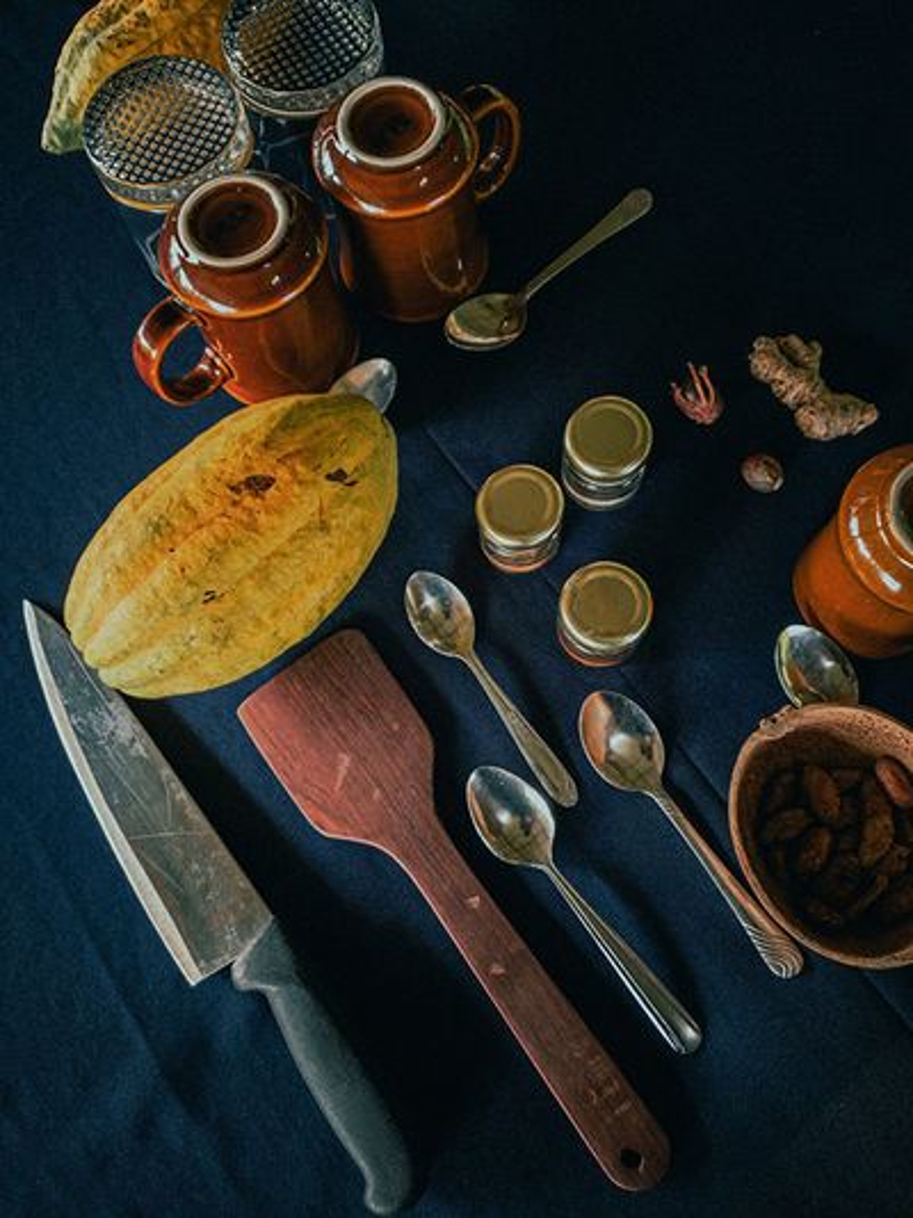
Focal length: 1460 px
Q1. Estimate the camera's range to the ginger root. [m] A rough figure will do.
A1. 0.68 meters.

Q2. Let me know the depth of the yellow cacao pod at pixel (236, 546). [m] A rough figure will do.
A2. 0.59 meters.

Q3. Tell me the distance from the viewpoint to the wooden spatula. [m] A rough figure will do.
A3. 0.66 meters.

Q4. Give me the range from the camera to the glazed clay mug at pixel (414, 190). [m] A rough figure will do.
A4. 0.62 meters.

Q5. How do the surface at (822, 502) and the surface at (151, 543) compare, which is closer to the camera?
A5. The surface at (151, 543).

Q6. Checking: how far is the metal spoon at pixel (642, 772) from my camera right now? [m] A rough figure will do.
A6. 0.66 meters.

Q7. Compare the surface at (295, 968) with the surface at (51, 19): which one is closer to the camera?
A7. The surface at (295, 968).

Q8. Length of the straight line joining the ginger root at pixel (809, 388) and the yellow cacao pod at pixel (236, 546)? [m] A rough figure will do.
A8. 0.28 meters.

